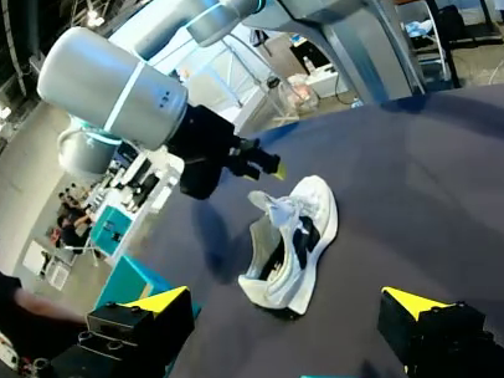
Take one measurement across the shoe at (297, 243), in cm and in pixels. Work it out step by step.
True size ≈ 13.5 cm
Edges: (252, 238), (326, 247)
Apparent size = √((326 − 252)² + (247 − 238)²) = 75 px
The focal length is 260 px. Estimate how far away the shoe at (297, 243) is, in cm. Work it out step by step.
Depth = focal length × true size ÷ apparent size = 260 × 13.5 ÷ 75 = 46.8 cm
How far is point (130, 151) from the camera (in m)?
4.57
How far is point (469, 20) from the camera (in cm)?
181.9
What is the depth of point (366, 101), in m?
1.03
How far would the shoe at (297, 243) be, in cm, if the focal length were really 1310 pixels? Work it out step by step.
Depth = focal length × true size ÷ apparent size = 1310 × 13.5 ÷ 75 = 235.8 cm
